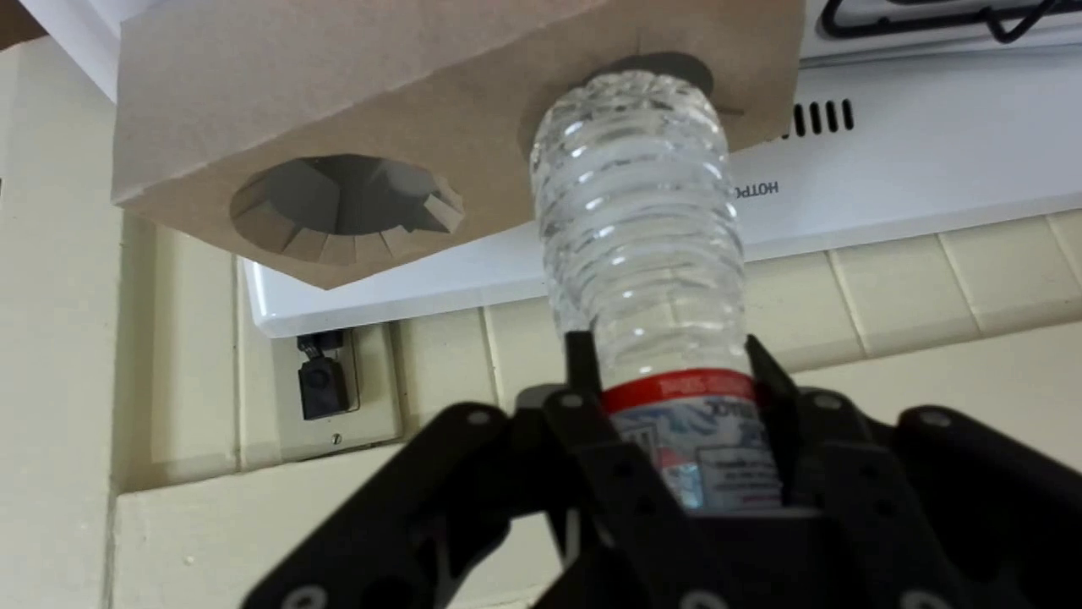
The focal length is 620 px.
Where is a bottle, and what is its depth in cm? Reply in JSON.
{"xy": [629, 172], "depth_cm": 16.4}
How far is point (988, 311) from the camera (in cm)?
42.2
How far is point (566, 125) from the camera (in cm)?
17.8
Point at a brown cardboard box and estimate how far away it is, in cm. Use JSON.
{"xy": [283, 91], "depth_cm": 18.2}
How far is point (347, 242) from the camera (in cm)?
26.5
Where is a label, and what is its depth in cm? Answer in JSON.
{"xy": [685, 413], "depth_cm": 13.2}
